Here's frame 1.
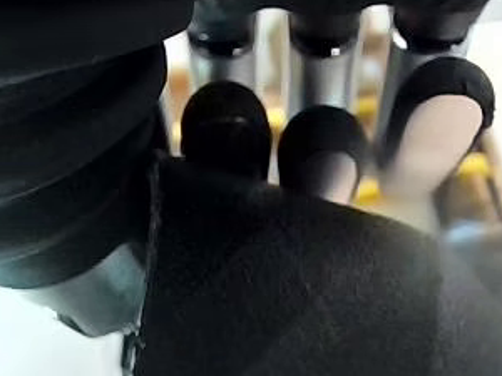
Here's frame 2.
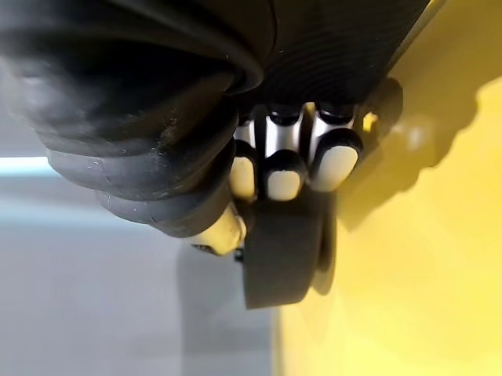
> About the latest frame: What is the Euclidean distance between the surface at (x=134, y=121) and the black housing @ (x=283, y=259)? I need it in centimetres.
13.5 cm.
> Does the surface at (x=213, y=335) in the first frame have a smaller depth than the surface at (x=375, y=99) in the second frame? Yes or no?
Yes.
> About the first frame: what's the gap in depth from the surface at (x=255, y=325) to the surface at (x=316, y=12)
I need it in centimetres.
2.7 cm.
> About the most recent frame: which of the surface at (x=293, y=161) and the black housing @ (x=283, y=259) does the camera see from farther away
The black housing @ (x=283, y=259).
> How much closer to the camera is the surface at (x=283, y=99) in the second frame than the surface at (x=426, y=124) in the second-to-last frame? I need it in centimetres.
2.3 cm.
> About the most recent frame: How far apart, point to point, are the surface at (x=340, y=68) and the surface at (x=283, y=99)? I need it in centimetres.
2.3 cm.
